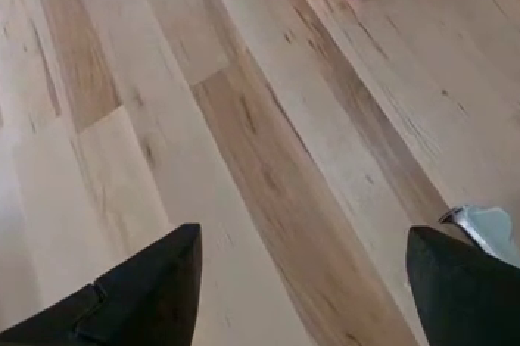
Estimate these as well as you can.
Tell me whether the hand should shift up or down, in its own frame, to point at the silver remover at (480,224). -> It's down in the gripper's frame.
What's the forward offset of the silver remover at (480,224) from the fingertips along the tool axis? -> 8.0 centimeters.
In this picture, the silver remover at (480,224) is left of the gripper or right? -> From what I can see, right.
